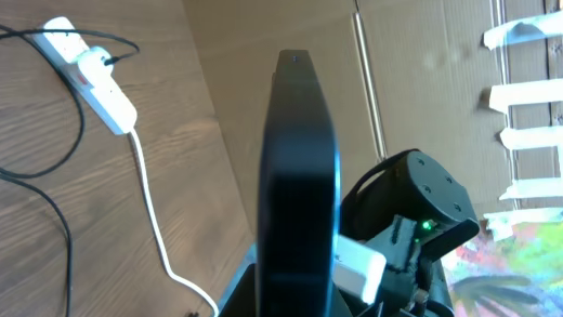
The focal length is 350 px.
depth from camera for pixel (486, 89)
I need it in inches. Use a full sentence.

The distance between the lens and pixel (486, 89) is 33.8 in.

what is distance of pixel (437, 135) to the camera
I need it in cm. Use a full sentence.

Relative to the camera, pixel (437, 135) sits at a depth of 91.6 cm.

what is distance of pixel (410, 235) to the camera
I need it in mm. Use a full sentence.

Looking through the camera, pixel (410, 235) is about 227 mm away.

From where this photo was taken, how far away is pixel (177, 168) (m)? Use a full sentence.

The depth of pixel (177, 168) is 0.788 m.

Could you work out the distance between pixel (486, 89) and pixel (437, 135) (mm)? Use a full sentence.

From pixel (486, 89) to pixel (437, 135) it is 155 mm.

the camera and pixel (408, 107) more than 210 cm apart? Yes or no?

No

